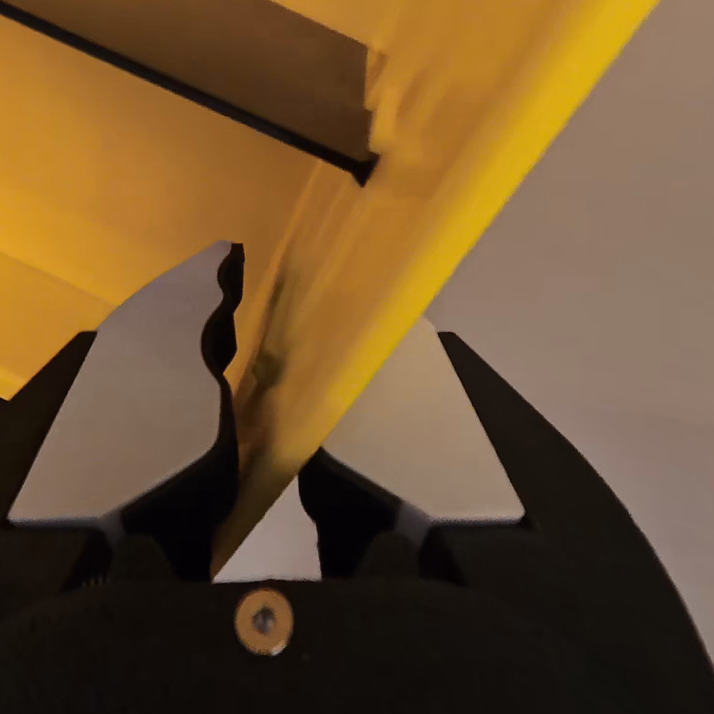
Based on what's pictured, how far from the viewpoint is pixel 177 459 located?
7.1 cm

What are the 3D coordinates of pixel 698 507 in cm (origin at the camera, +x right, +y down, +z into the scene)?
(12.7, 5.3, 23.1)

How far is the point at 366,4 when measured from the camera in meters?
0.11

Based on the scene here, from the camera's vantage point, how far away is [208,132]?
0.13m

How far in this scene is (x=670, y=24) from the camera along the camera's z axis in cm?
11.7

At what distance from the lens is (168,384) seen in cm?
8.1

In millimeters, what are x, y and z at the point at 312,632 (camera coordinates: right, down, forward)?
(-5, 27, 55)

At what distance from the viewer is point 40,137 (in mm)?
137

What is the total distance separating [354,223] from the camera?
80mm

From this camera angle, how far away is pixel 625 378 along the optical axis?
0.627 ft

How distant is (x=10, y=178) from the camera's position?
0.486 feet

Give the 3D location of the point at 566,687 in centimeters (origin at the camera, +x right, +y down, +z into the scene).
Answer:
(1.8, 2.9, 5.6)
